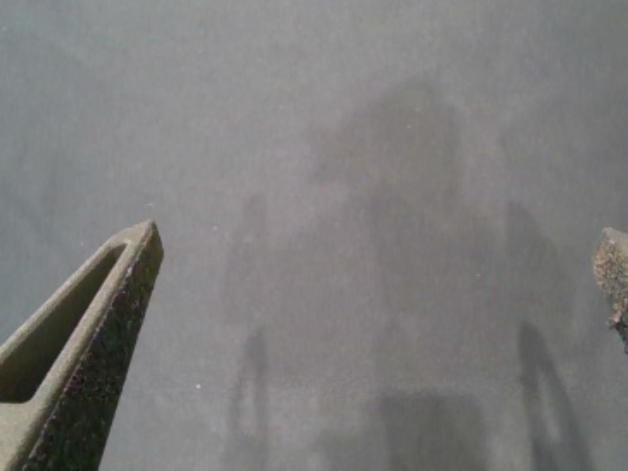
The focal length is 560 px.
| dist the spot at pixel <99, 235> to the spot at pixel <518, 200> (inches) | 6.9 |
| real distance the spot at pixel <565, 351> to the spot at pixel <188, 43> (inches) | 8.2 |
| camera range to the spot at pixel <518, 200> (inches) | 8.6 |
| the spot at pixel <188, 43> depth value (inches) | 10.3 |
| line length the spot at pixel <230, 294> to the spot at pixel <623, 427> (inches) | 6.1 |
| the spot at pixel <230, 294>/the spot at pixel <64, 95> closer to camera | spot at pixel <230, 294> |
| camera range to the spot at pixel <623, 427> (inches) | 7.6 |
